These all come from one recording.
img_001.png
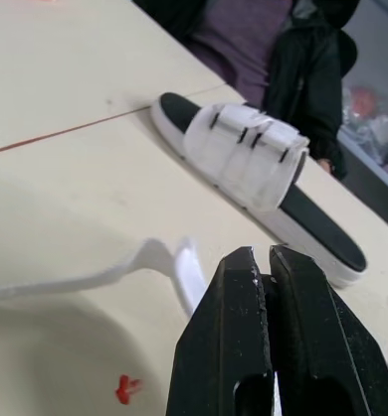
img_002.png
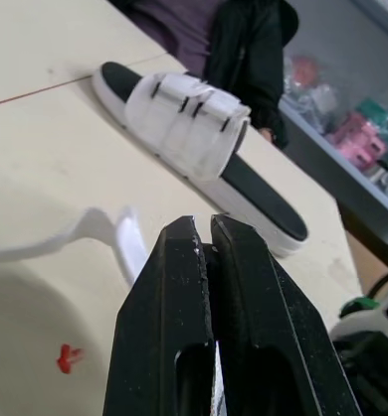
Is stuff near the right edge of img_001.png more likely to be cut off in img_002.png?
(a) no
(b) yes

(a) no

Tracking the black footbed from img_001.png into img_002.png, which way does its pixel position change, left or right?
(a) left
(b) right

(a) left

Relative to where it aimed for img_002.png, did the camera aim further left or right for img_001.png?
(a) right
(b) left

(b) left

